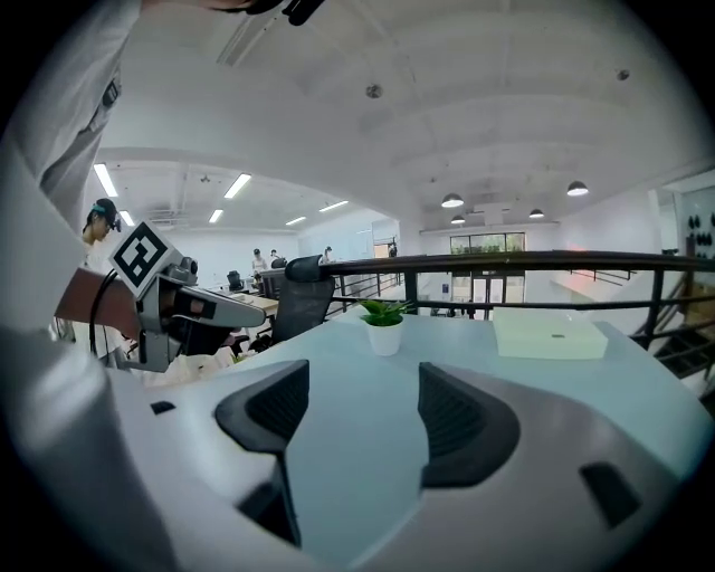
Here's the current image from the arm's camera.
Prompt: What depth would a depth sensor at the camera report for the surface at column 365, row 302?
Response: I'd say 0.47 m.

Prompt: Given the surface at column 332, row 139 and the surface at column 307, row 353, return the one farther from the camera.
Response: My answer is the surface at column 332, row 139.

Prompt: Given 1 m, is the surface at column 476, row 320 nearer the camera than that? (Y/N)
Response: Y

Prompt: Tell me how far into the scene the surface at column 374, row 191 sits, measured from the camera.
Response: It's roughly 3.51 m from the lens.

